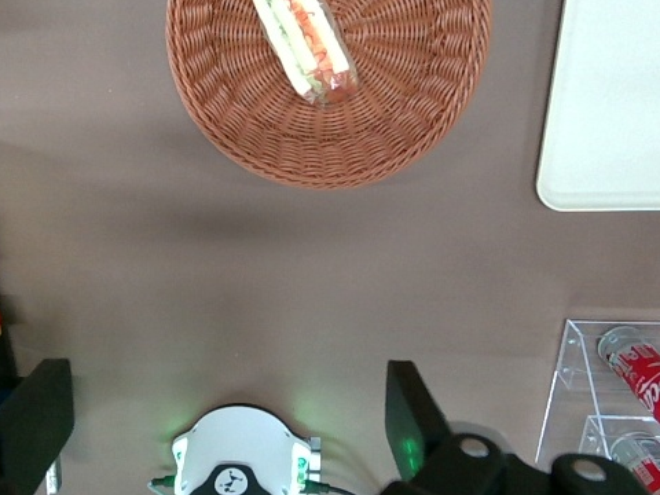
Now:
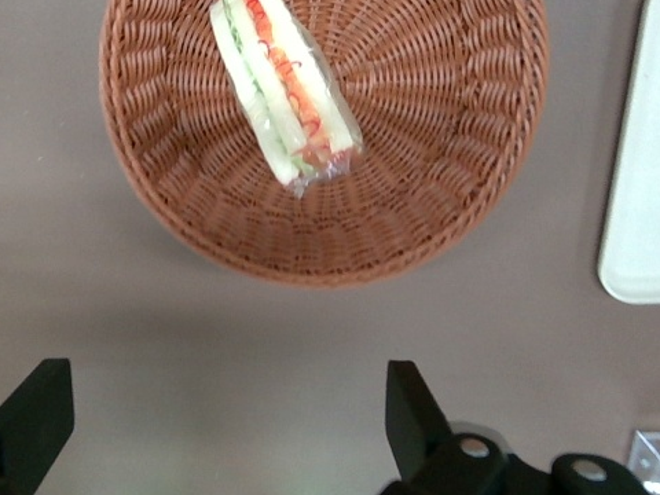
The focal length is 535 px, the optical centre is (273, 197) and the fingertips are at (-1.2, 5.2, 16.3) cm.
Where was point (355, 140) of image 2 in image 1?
[350, 67]
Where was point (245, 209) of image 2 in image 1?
[267, 131]
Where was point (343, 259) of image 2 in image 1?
[340, 167]
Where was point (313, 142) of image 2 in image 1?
[321, 65]
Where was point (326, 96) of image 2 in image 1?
[331, 37]
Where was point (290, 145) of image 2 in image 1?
[306, 67]
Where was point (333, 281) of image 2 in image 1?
[332, 182]
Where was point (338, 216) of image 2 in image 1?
[338, 137]
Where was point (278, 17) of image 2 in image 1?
out of view
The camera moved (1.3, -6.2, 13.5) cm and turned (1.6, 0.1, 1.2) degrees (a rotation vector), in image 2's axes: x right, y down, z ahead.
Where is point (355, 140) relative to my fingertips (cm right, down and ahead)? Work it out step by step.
In image 1: (350, 67)
Lens distortion: small
Without the rotation = (350, 67) rotated by (-1.6, -0.1, -1.2) degrees = (346, 81)
Disparity in y = 81 - 140 = -59 px
Pixels from centre = 81 - 197 = -116 px
Depth = (focal length * move down - pixels from centre * move ahead) / disparity = (535 * (-6.2) - (-116) * 13.5) / (-59) = (-3317 - (-1566)) / (-59) = -1751 / (-59) = 29.7 cm
Right of the camera = (x - centre x) * depth / focal length = (355 - 273) * 29.7 / 535 = 4.6 cm
Down from the camera = (y - centre y) * depth / focal length = (140 - 197) * 29.7 / 535 = -3.2 cm
Offset = (right, down, depth) - fingertips = (4.6, -3.2, 29.7) - (-1.2, 5.2, 16.3) = (5.8, -8.4, 13.4) cm
Between the fingers? no
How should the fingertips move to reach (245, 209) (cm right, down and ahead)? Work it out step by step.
In image 1: (267, 131)
Lens distortion: small
Without the rotation = (267, 131) rotated by (-1.6, -0.1, -1.2) degrees = (265, 146)
Disparity in y = 146 - 209 = -63 px
Pixels from centre = 146 - 197 = -51 px
Depth = (focal length * move down - pixels from centre * move ahead) / disparity = (535 * (-6.2) - (-51) * 13.5) / (-63) = (-3317 - (-688.5)) / (-63) = -2628.5 / (-63) = 41.7 cm
Right of the camera = (x - centre x) * depth / focal length = (245 - 273) * 41.7 / 535 = -2.2 cm
Down from the camera = (y - centre y) * depth / focal length = (209 - 197) * 41.7 / 535 = 0.9 cm
Offset = (right, down, depth) - fingertips = (-2.2, 0.9, 41.7) - (-1.2, 5.2, 16.3) = (-1.0, -4.3, 25.4) cm
Between the fingers? no
